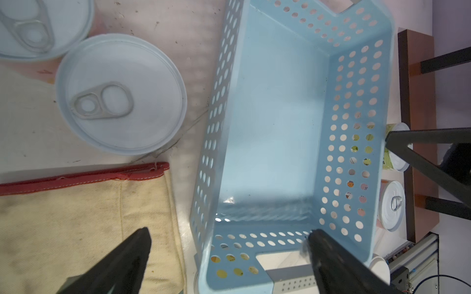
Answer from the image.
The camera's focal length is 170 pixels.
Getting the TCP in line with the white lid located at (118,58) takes 7 cm to the left and 9 cm up.
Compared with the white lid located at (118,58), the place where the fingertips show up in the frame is lower.
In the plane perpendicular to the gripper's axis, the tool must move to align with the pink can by 11 cm to the left and 10 cm up.
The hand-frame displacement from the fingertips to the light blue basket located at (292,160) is 9 cm to the right, 4 cm down and 15 cm forward.
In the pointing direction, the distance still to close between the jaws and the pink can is 5 cm.
